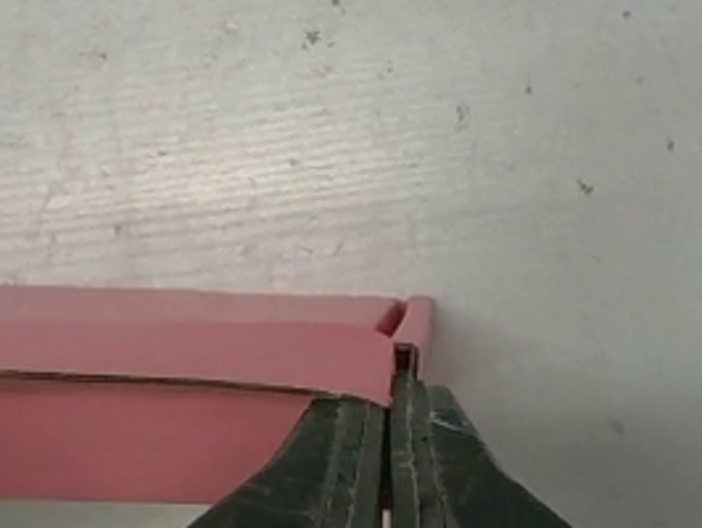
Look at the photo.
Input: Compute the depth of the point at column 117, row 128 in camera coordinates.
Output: 241 mm
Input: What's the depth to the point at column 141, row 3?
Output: 242 mm
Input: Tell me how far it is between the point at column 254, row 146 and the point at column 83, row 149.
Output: 40 mm
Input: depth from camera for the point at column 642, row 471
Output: 225 mm
